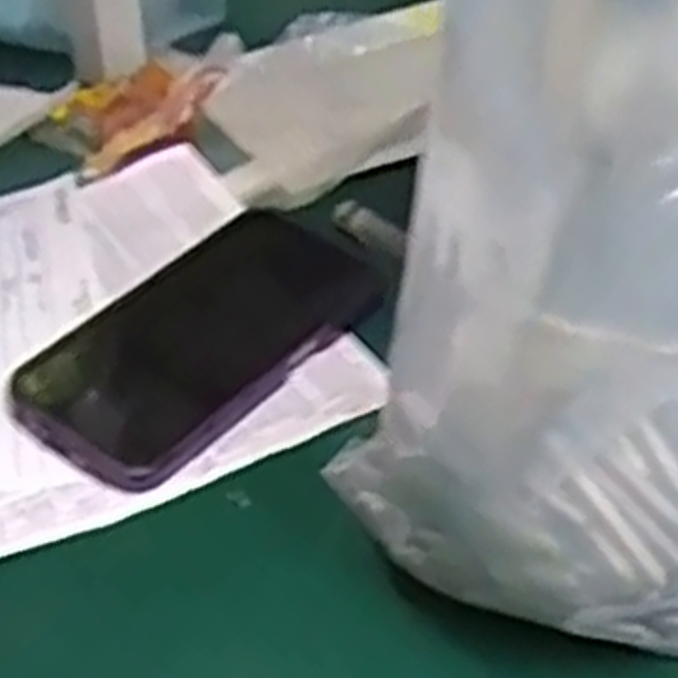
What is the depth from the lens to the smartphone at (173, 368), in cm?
53.5
